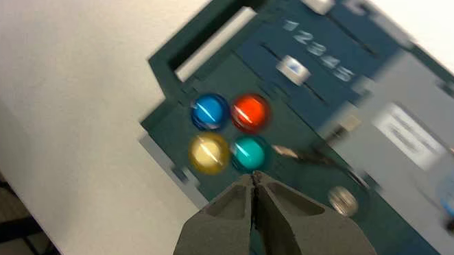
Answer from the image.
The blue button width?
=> Approximately 1.2 inches.
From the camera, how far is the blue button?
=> Approximately 9.1 inches.
